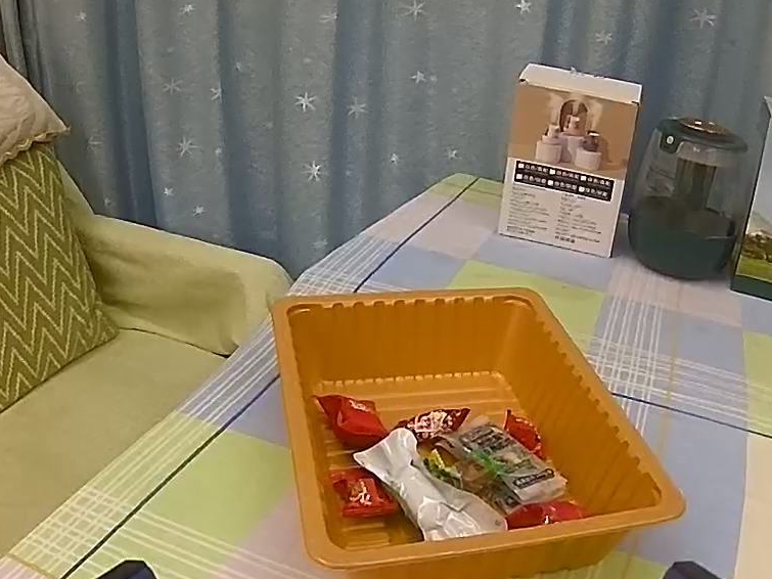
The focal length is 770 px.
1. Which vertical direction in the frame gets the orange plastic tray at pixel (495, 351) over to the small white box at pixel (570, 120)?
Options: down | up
up
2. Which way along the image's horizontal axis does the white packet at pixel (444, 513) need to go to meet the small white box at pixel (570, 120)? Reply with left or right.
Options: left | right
right
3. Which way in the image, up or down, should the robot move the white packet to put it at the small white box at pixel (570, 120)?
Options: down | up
up
